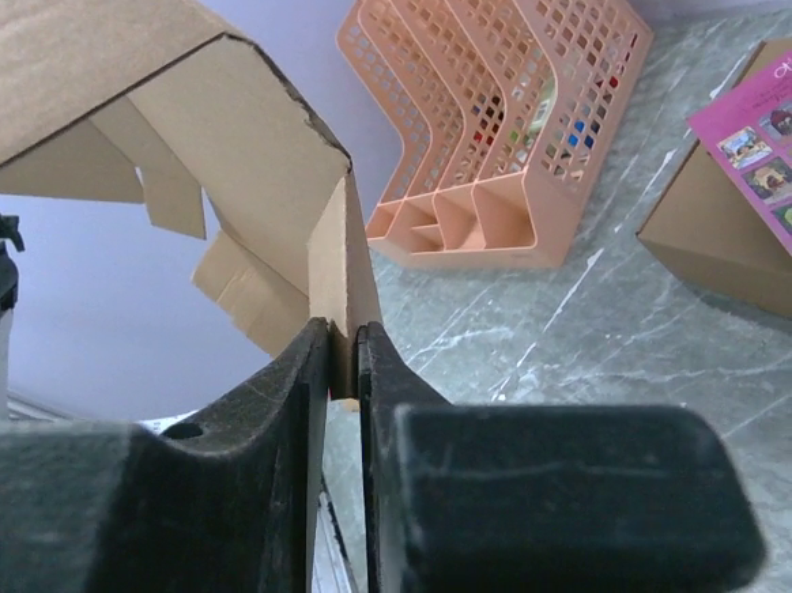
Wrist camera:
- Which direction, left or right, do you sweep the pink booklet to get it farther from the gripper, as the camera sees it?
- Right
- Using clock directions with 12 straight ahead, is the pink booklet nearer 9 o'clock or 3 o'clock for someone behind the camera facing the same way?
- 3 o'clock
